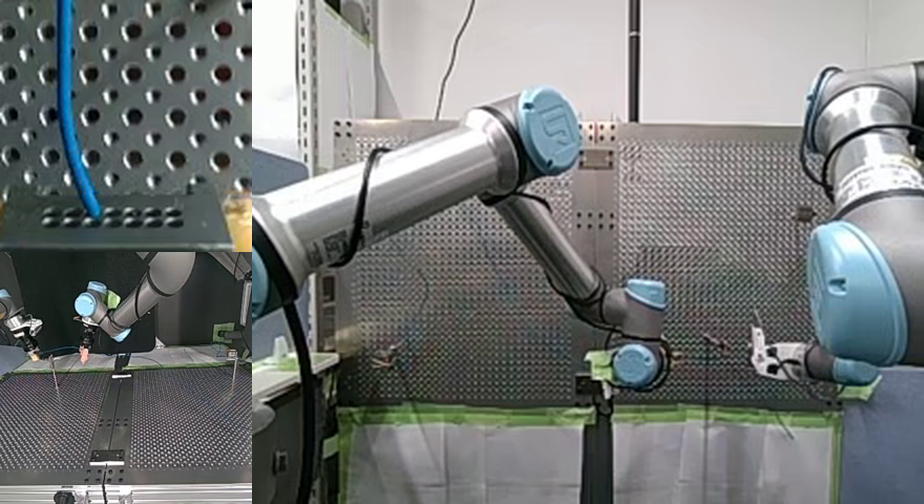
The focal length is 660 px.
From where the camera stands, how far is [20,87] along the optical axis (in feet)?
1.026

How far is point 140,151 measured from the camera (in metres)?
0.307

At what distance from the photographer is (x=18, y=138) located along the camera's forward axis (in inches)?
12.47

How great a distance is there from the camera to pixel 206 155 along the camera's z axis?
0.302 metres

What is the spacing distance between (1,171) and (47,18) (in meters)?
0.077

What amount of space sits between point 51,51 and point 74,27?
0.050 ft

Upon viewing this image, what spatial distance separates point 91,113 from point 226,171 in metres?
0.068

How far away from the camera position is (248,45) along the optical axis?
0.292 metres

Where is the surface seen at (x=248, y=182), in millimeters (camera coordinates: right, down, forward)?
(56, 26, 305)

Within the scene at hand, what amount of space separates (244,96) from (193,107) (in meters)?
0.023

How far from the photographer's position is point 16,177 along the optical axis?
0.320m

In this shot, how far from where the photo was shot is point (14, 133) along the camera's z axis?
31.7cm

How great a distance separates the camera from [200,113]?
0.300 m

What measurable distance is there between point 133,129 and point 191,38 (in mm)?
49

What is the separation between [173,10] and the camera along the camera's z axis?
0.969 ft

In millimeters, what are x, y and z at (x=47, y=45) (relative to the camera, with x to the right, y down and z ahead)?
(-36, -37, 307)

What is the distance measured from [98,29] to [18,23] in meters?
0.038

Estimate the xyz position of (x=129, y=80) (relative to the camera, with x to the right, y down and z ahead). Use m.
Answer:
(0.002, -0.021, 0.306)
